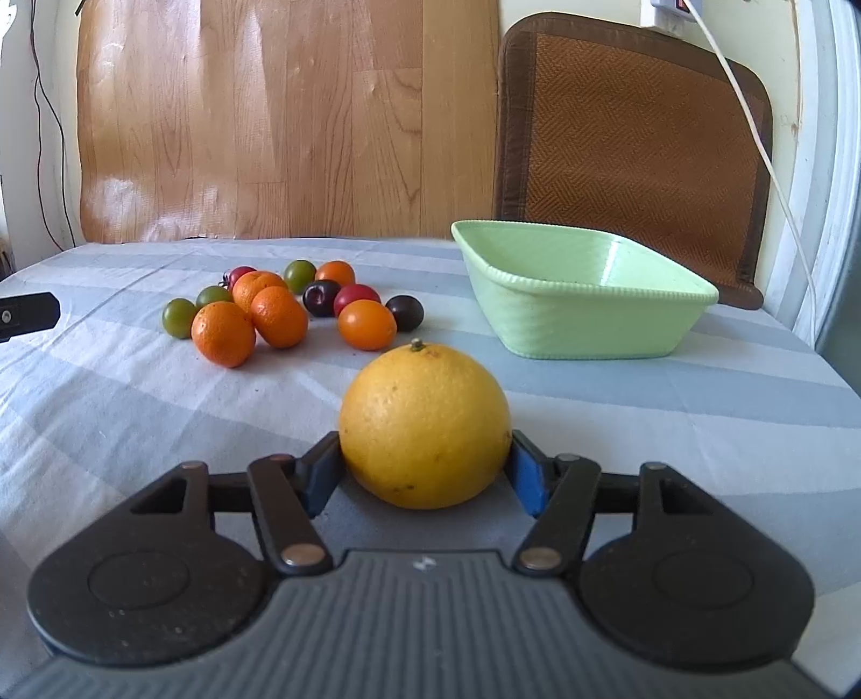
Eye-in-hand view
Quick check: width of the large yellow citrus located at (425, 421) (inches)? 2.1 inches
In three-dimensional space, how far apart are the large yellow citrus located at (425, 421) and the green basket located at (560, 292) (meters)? 0.125 meters
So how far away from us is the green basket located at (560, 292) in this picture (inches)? 7.8 inches
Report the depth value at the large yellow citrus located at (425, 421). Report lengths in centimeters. 10.7 centimeters
